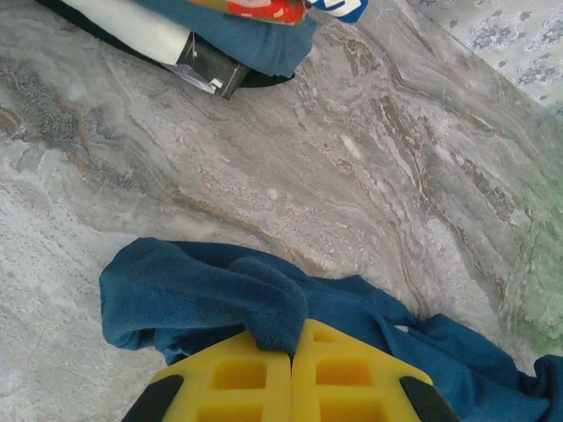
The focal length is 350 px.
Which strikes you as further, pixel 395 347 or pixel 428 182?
pixel 428 182

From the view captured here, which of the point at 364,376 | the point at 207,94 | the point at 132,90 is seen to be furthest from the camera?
the point at 207,94

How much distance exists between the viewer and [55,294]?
233 millimetres

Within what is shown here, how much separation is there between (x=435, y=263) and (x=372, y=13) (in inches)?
12.63

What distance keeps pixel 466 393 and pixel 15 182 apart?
16.77 inches

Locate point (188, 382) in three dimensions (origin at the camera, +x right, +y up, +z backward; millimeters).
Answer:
(-17, -31, -61)

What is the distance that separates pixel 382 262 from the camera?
1.219 ft

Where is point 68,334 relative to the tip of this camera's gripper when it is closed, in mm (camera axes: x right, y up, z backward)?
(-149, -49, -139)

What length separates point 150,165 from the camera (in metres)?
0.276

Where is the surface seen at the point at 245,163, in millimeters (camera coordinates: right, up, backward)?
(-37, 44, -316)

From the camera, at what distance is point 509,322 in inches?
18.01

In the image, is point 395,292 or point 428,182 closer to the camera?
point 395,292

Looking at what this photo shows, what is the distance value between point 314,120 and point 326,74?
0.062 metres

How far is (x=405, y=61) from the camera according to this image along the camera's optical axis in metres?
0.448

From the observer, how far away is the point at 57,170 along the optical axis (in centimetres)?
24.5

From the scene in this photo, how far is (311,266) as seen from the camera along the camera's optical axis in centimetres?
33.0

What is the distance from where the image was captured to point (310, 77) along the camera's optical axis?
36.9cm

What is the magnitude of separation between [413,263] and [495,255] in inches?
6.34

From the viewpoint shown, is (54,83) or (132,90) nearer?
(54,83)

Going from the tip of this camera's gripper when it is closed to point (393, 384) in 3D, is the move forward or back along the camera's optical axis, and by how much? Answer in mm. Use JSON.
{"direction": "back", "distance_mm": 33}

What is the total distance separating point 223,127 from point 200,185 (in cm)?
5.9

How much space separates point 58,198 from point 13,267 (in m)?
0.053

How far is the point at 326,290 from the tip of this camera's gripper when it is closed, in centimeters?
22.4

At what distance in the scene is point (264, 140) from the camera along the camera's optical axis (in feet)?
1.081

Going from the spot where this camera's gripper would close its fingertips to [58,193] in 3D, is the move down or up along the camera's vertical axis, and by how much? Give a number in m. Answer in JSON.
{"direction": "up", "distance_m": 0.048}

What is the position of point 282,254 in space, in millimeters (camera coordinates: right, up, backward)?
(-3, -39, -318)

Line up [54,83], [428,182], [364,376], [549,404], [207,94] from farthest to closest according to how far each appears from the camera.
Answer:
[428,182], [549,404], [207,94], [54,83], [364,376]
